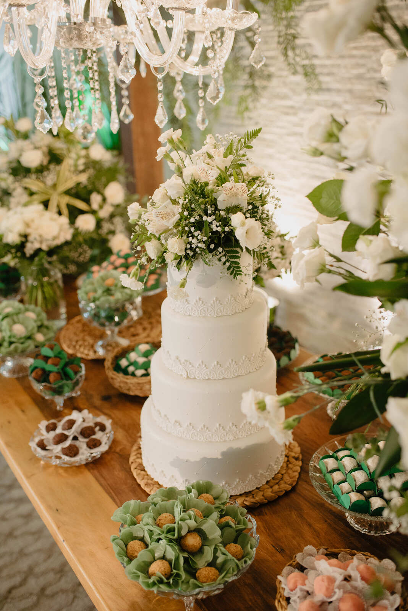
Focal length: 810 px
1. Estimate the camera's range to the round wicker placemat @ <245, 499>. I need it in meters. No need to be exact. Format: JSON
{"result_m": 1.6}
2. More than 4 m between the camera and the wicker basket @ <127, 380>? Format: JSON
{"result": false}
3. How far does the camera sit from the white tiered wedding cake? I need it in meters. No need to be exact. Format: JSON
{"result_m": 1.6}
4. Looking at this photo, what's the depth of the glass pedestal bowl @ <330, 497>? I need it in meters. No need to be exact. Format: JSON
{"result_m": 1.5}
